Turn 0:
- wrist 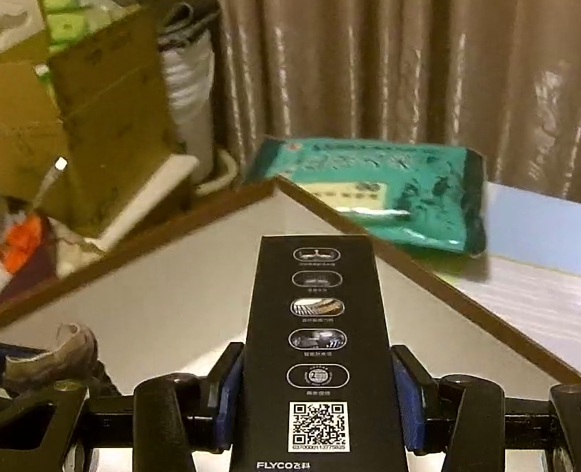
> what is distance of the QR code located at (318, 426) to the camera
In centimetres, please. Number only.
10.5
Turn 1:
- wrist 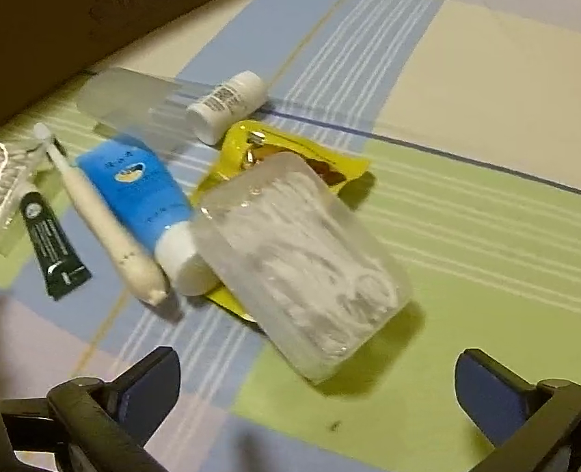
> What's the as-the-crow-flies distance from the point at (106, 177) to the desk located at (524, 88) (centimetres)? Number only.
26.8
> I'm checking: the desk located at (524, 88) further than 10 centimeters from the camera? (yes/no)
yes
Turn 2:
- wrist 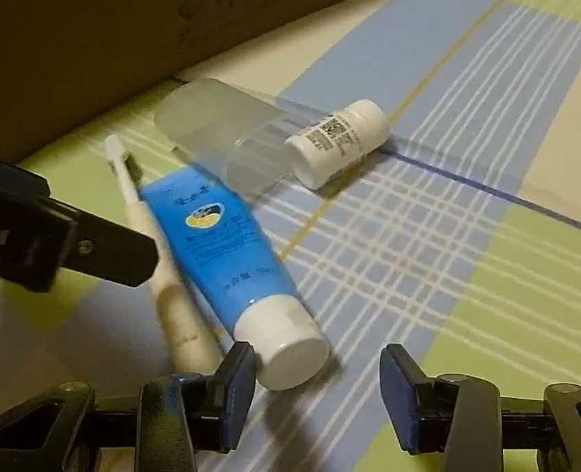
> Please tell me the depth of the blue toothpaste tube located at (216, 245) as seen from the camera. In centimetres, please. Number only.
20.9
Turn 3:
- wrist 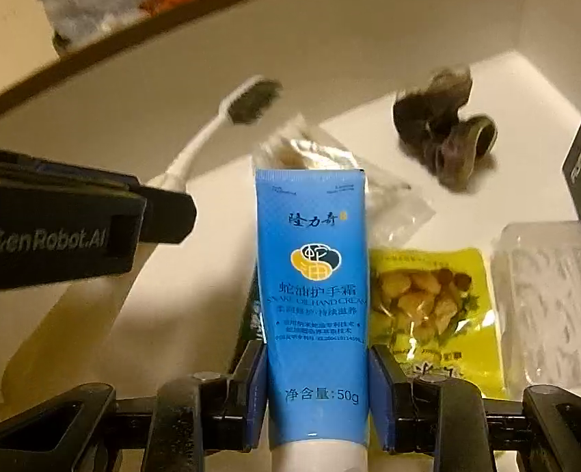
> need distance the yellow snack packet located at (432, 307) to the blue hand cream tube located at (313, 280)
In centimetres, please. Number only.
10.3
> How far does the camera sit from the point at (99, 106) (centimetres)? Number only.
23.9
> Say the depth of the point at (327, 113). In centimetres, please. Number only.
30.9
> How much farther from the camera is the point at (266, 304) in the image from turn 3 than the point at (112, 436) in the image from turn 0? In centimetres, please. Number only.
5.8
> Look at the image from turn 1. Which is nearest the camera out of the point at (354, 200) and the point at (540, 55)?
point at (354, 200)
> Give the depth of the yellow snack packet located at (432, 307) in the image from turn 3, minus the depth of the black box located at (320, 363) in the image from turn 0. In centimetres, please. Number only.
10.7
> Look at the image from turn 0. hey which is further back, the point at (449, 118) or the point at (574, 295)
point at (449, 118)
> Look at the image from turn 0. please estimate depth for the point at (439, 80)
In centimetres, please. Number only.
124.6
